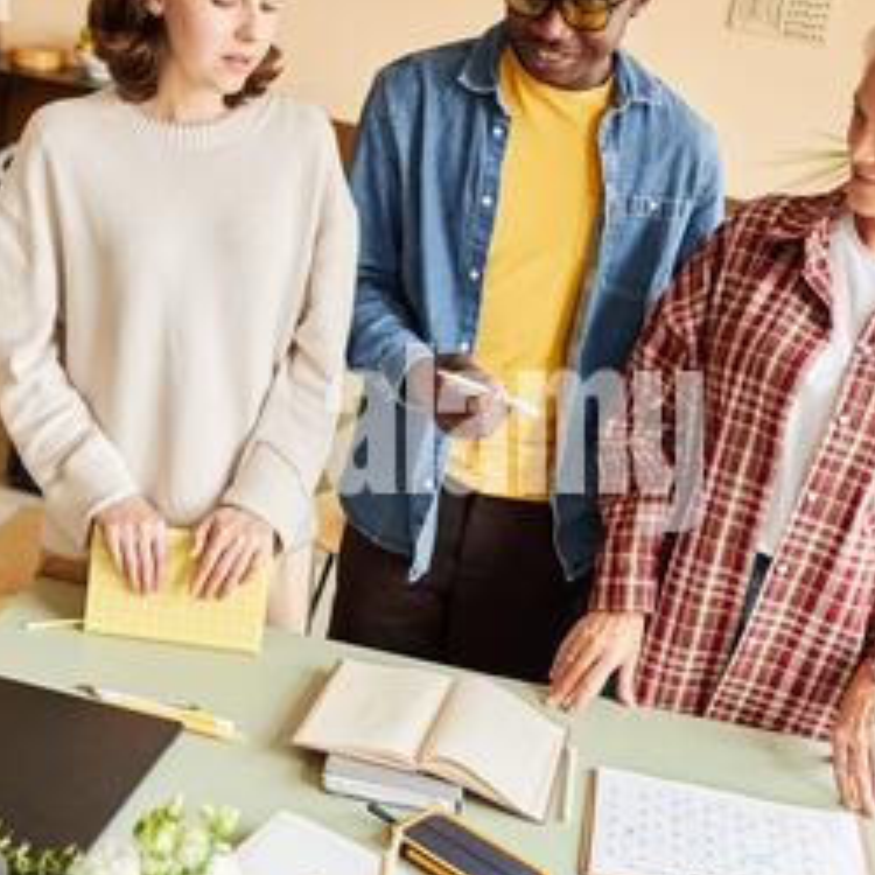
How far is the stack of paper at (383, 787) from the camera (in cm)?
141.5
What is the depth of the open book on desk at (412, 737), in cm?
149.0
